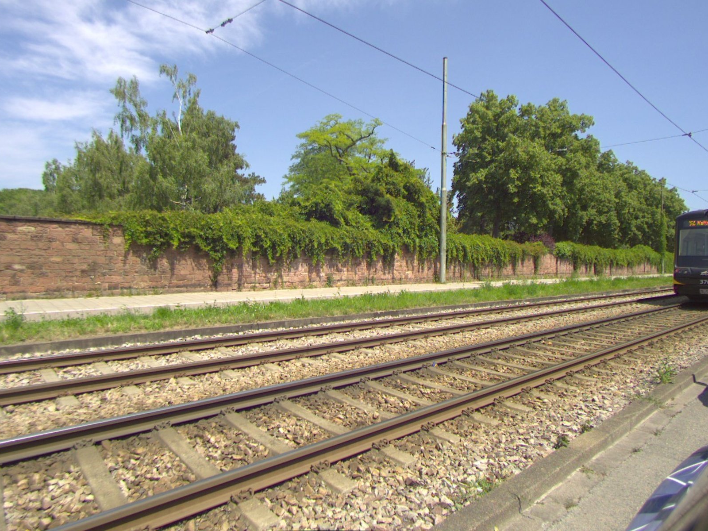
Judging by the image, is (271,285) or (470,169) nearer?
(271,285)

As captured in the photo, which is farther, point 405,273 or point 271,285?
point 405,273

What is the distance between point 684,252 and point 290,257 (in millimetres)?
15174

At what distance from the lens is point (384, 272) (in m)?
20.9

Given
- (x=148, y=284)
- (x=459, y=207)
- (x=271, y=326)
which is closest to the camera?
(x=271, y=326)

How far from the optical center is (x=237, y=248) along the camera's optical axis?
48.9 feet

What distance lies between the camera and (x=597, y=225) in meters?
51.5

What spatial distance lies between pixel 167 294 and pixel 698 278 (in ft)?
61.2

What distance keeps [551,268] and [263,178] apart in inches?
1356

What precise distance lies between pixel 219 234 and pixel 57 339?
7942mm

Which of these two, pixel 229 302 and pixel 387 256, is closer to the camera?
pixel 229 302

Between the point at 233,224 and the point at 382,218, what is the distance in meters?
8.64

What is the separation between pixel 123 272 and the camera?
12.6m

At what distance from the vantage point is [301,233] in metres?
16.9

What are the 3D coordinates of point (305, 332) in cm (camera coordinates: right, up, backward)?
(-97, -131, -886)

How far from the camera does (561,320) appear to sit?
12.2 meters

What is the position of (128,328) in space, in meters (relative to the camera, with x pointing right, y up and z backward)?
(-3.95, -1.06, -7.51)

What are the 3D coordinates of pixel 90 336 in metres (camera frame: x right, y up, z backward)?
(-4.31, -1.12, -6.95)

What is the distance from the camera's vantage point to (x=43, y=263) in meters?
11.2

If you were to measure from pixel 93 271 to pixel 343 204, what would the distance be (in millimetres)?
13392

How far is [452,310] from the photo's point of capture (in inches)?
527

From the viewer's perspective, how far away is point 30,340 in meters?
6.50

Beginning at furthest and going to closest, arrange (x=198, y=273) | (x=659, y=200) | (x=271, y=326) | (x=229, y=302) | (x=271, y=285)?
1. (x=659, y=200)
2. (x=271, y=285)
3. (x=198, y=273)
4. (x=229, y=302)
5. (x=271, y=326)
